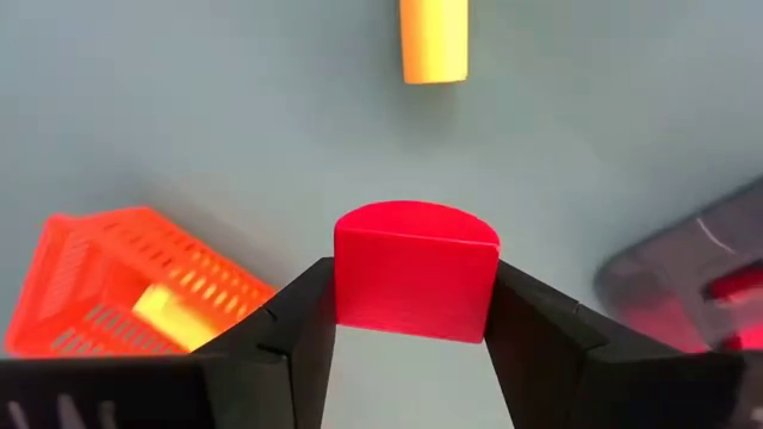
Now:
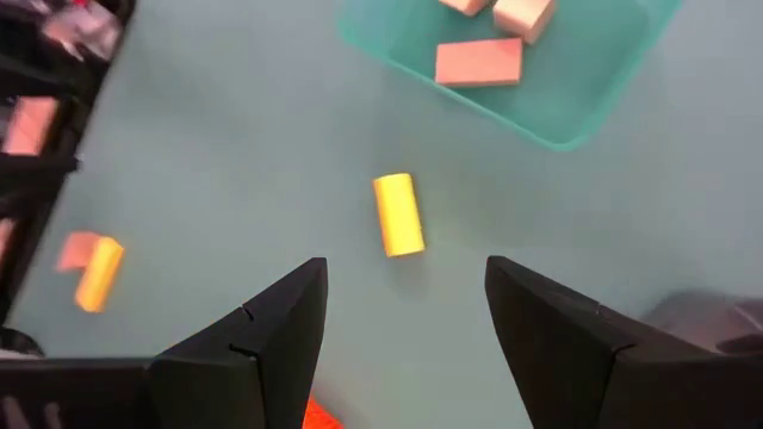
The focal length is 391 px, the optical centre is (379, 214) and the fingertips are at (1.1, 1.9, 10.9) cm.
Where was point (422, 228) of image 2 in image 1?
[469, 50]
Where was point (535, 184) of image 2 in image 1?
out of view
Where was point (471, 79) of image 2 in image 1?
out of view
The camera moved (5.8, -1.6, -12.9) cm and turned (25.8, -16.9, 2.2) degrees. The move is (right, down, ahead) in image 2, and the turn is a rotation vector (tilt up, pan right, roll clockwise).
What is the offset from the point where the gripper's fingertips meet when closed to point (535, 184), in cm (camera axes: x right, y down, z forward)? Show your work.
Match in image 1: out of view, so can't triangulate
Depth by eye: about 27.9 cm
Right of the camera: about 11.3 cm
Down from the camera: about -2.2 cm
From the fingertips = (right, down, depth) - fingertips = (11.3, -2.2, 27.9) - (1.1, 1.9, 10.9) = (10.2, -4.1, 17.0) cm
Is that point where the fingertips would close? no
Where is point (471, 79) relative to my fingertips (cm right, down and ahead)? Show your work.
Match in image 1: out of view, so can't triangulate
Depth by eye: about 28.3 cm
Right of the camera = (x - centre x) * depth / focal length = (471 - 379) * 28.3 / 391 = 6.7 cm
Down from the camera = (y - centre y) * depth / focal length = (79 - 214) * 28.3 / 391 = -9.8 cm
From the fingertips = (right, down, depth) - fingertips = (6.7, -9.8, 28.3) - (1.1, 1.9, 10.9) = (5.6, -11.7, 17.4) cm
Is that point where the fingertips would close? no
